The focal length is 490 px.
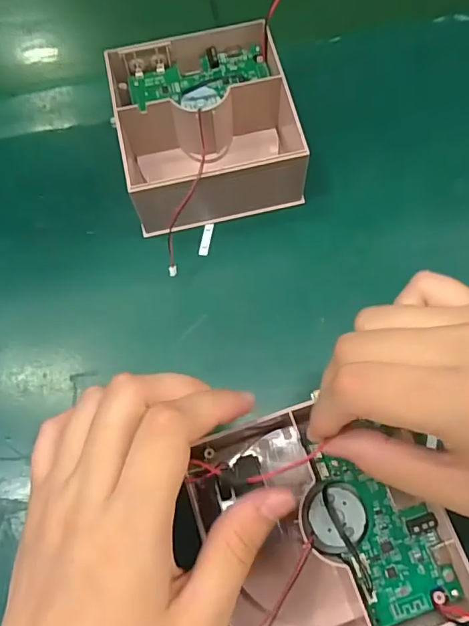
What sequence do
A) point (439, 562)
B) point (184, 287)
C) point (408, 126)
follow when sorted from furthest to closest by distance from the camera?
point (408, 126)
point (184, 287)
point (439, 562)

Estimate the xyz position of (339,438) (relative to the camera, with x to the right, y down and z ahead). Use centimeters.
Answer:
(4.0, 4.7, 18.7)

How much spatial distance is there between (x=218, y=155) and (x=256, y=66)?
58mm

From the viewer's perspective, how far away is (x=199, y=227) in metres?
0.31

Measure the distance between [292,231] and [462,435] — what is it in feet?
0.60

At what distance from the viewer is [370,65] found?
33.9cm

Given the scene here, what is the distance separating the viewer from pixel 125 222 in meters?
0.31

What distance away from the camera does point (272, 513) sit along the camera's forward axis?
0.577 ft

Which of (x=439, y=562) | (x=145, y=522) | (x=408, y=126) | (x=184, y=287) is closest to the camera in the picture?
(x=145, y=522)

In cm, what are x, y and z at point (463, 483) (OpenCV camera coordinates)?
(7.6, 5.7, 16.5)

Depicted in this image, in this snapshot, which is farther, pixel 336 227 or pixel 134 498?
pixel 336 227

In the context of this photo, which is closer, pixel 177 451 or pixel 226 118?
pixel 177 451

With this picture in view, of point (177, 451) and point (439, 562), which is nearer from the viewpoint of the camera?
point (177, 451)

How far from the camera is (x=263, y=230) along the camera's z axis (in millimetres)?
308

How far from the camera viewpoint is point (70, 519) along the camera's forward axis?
0.16m

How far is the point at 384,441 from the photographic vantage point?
0.18 meters

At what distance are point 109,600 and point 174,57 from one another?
0.29 metres

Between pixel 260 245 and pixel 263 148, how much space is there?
64mm

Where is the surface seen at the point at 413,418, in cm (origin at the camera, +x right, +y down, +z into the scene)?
(5.6, 3.3, 15.5)

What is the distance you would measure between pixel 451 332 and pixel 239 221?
0.573ft

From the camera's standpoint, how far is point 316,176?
315 millimetres

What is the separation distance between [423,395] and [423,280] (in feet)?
0.19

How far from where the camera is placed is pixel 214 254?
303mm
